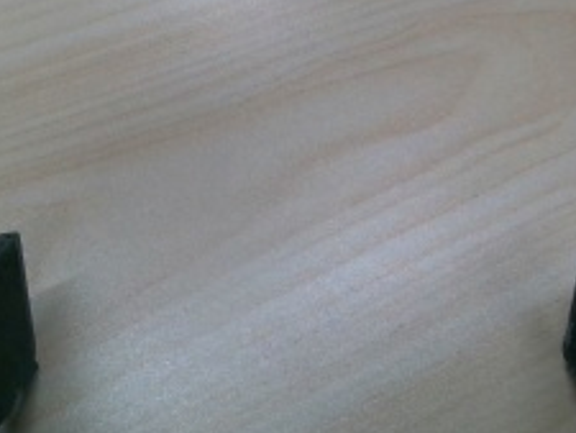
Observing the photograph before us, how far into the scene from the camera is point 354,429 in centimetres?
10.4

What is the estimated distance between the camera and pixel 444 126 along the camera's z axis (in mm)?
136

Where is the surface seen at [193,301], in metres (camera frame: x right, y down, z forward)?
(-0.019, 0.017, 0.111)

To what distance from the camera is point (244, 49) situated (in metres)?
0.140

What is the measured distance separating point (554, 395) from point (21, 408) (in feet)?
0.327

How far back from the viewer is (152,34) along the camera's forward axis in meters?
0.139

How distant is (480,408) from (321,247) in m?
0.043

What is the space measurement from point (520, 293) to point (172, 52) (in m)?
0.097

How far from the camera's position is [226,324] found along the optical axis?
0.360 ft

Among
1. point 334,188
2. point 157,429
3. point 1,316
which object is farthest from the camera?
point 334,188

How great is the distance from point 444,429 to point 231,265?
0.168ft

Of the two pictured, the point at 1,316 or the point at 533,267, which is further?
the point at 533,267

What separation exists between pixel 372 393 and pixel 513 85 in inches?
3.36

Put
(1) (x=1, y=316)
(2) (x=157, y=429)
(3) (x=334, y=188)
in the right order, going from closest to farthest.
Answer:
(1) (x=1, y=316) → (2) (x=157, y=429) → (3) (x=334, y=188)

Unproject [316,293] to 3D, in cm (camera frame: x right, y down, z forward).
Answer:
(0.5, 1.6, 11.4)

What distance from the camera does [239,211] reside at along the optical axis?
0.395 ft

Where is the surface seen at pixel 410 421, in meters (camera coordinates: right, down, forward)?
(0.023, 0.038, 0.106)

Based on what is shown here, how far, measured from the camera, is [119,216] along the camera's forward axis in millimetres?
117

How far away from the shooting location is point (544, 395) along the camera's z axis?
111mm

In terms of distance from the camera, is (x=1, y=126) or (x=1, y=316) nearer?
(x=1, y=316)

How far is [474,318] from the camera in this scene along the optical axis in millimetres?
116

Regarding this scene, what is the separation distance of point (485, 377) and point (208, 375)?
0.054 meters
